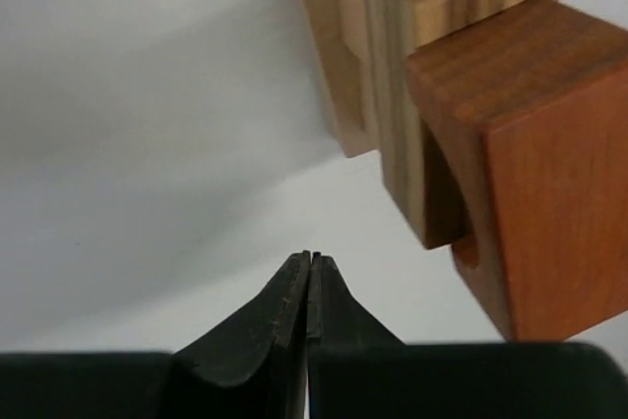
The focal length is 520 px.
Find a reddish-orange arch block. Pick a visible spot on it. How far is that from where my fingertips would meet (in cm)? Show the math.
Where the fingertips would meet: at (309, 262), depth ≈ 14.9 cm
Reddish-orange arch block: at (550, 164), depth ≈ 7.8 cm
Ahead = object depth - fingertip depth = 7.8 - 14.9 = -7.1 cm
Right of the fingertips ≈ 4.0 cm
Down from the fingertips ≈ -2.4 cm
Total distance = √(ahead² + right² + down²) = √((-7.1)² + 4.0² + (-2.4)²) = 8.5 cm
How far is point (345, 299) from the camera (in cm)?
10.4
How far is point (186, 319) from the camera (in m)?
0.21
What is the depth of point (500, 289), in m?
0.10
